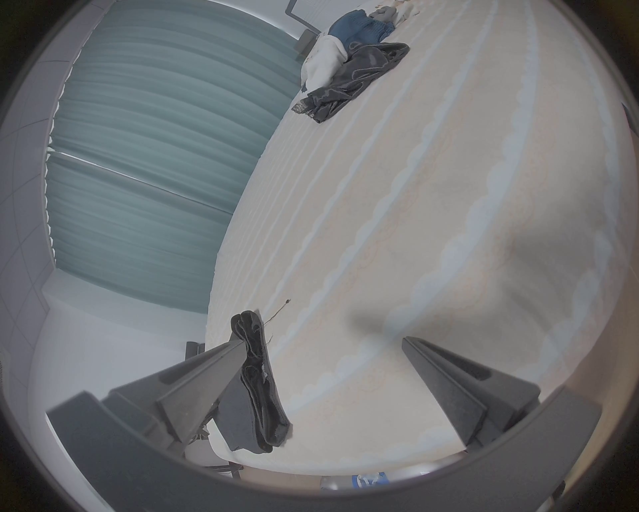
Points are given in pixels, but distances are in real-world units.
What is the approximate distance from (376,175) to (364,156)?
0.042m

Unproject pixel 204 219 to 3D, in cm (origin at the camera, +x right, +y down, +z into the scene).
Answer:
(-113.5, -36.2, 149.8)

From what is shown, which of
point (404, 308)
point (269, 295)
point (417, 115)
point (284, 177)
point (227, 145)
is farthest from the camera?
point (227, 145)

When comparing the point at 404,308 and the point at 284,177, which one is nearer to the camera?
the point at 404,308

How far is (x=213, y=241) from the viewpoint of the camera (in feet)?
5.466

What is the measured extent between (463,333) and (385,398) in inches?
2.57

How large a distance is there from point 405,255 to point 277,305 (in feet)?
0.623

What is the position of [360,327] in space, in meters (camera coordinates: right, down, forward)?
(0.032, 0.055, 0.126)

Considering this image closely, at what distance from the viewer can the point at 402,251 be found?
0.384 ft

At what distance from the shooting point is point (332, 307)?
0.514 feet

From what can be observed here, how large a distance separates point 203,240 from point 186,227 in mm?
220

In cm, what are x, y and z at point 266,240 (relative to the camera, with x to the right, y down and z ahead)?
(-11.4, -3.5, 36.4)

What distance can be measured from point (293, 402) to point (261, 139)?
1687 mm

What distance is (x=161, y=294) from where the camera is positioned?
5.703 ft

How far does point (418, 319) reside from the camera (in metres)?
0.094

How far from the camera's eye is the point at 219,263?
1.078 metres

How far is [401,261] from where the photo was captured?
0.379 ft

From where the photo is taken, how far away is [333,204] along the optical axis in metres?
0.202

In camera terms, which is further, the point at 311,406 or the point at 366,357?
the point at 311,406

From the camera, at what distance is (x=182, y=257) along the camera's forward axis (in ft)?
5.323

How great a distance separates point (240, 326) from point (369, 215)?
0.258 metres

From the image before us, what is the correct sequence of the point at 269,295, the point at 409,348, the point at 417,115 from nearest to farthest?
1. the point at 409,348
2. the point at 417,115
3. the point at 269,295
